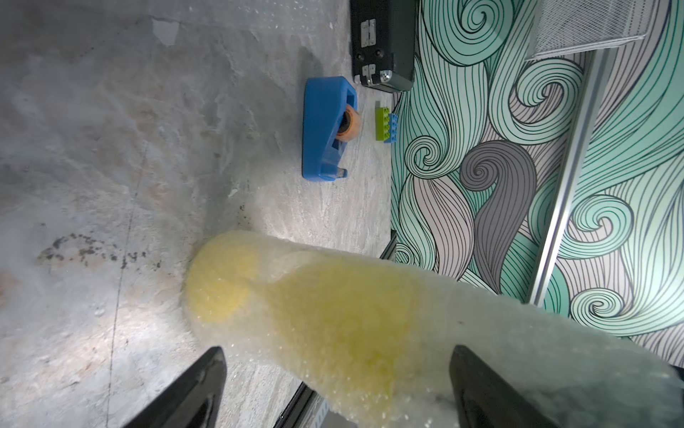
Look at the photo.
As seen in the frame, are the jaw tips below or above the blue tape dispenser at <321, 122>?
The jaw tips appear below the blue tape dispenser at <321, 122> in the frame.
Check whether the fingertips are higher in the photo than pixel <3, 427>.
Yes.
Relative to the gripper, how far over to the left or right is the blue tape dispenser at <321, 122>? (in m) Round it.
My estimate is 0.02m to the left.
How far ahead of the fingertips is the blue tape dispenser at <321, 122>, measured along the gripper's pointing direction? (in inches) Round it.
10in or so.
